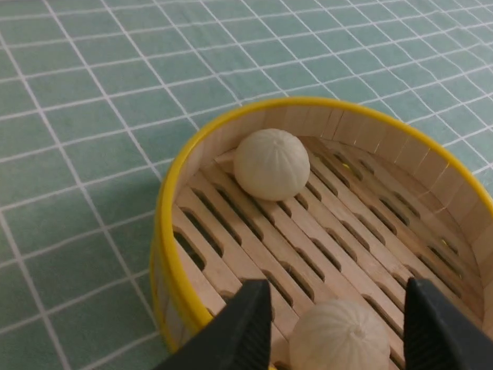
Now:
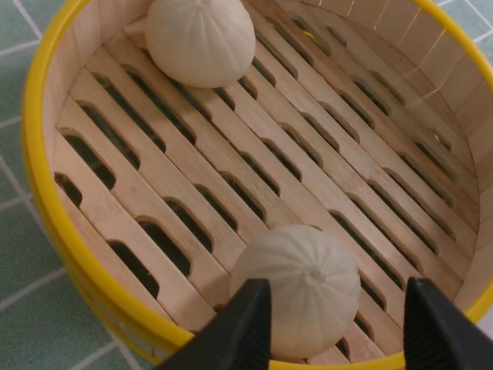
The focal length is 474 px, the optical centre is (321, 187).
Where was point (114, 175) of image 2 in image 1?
[204, 261]
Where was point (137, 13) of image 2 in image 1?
[225, 149]
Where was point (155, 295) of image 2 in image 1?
hidden
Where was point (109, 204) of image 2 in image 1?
[201, 281]
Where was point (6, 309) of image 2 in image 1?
[115, 361]
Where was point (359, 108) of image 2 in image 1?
[384, 219]
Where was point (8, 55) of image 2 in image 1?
[126, 174]
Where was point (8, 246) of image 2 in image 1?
[120, 313]
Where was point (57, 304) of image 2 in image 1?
[153, 360]
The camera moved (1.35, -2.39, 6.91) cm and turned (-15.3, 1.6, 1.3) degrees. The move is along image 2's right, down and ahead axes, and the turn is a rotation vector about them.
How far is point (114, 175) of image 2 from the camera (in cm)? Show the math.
In image 1: (204, 261)
Lens distortion: small
Corrected for the turn = (204, 261) rotated by (15.3, -1.6, -1.3) degrees = (191, 136)
Parallax in x = 191 - 114 = 77 px
Pixels from centre = 191 - 321 = -130 px
Depth = (focal length · move right - pixels from centre · move ahead) / parallax = (474 · 1.35 - (-130) · 6.91) / 77 = (639.9 - (-898.3)) / 77 = 1538.2 / 77 = 20.0 cm
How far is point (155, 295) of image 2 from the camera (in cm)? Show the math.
In image 1: hidden, so can't triangulate
Depth by eye ≈ 18.4 cm
